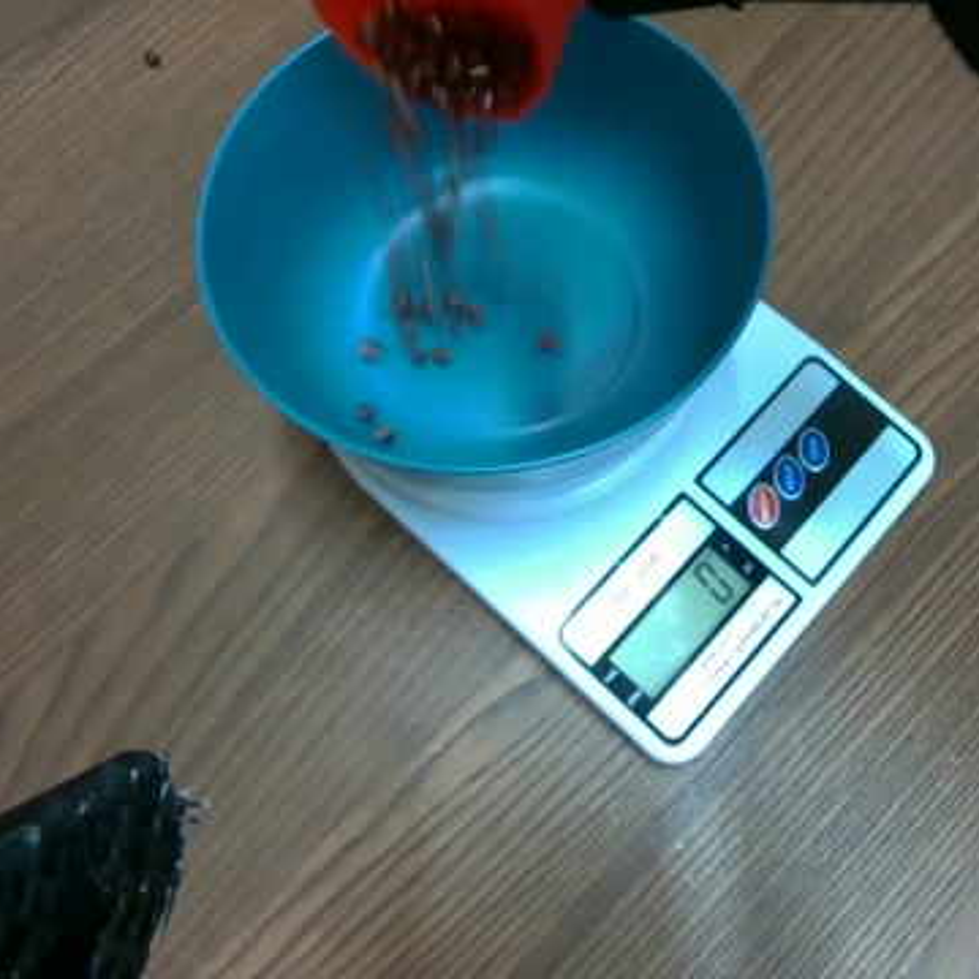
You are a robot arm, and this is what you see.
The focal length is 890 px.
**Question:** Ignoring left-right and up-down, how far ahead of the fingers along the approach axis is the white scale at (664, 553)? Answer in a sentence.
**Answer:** The along-axis distance from the fingertips to the white scale at (664, 553) works out to 194 millimeters.

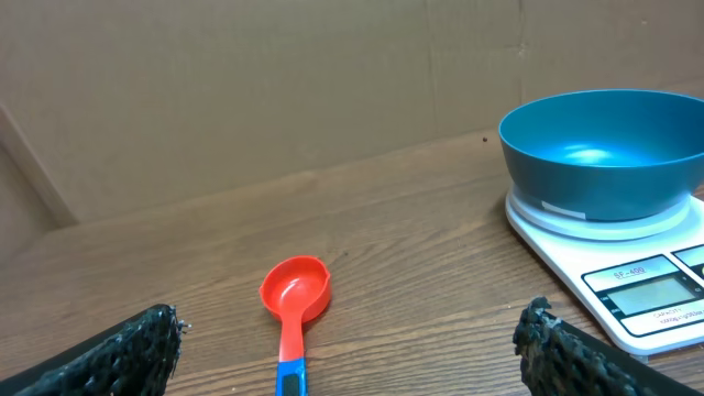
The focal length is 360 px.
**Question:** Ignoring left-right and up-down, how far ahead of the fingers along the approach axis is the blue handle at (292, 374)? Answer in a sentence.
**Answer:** The along-axis distance from the fingertips to the blue handle at (292, 374) works out to 107 millimeters.

